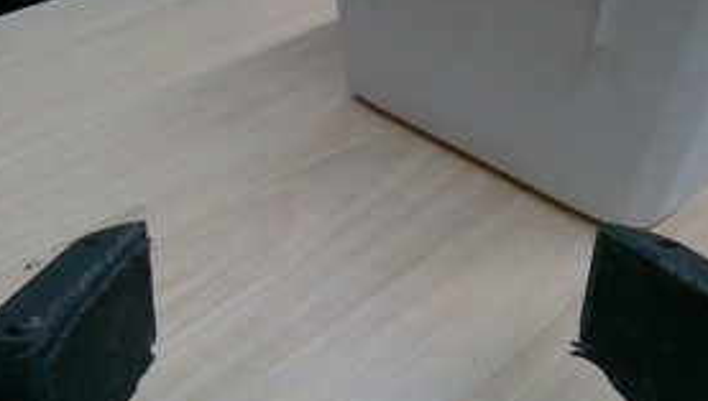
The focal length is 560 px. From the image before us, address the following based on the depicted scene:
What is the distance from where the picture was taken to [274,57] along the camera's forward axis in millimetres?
335

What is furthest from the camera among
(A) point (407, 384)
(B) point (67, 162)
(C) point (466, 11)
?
(B) point (67, 162)

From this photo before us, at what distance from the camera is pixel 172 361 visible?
17.9 cm

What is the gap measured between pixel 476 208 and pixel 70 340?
0.180 meters

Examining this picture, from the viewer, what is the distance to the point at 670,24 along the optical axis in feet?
0.547

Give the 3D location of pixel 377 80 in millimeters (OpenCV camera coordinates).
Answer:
(10, -57, 267)

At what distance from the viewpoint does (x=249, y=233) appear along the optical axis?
22.2cm

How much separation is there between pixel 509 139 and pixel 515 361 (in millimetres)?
92

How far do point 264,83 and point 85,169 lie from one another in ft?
0.352

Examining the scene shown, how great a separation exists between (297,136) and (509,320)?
0.136m

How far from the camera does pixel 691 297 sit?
0.078 metres

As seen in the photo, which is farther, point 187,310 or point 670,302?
point 187,310

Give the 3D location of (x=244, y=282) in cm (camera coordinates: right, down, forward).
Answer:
(-4.1, 3.0, 20.2)

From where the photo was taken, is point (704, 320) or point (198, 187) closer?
point (704, 320)

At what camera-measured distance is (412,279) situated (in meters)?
0.200

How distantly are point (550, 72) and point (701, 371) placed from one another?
142 millimetres

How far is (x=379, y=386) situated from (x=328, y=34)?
24.5cm

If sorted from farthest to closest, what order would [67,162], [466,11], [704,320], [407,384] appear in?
[67,162]
[466,11]
[407,384]
[704,320]

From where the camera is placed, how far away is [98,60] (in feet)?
1.146

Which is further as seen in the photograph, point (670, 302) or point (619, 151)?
point (619, 151)

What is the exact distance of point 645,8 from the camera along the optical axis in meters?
0.169

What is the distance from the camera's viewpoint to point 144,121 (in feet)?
0.951

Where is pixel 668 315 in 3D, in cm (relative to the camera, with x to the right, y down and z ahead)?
(4.5, 1.7, 8.2)
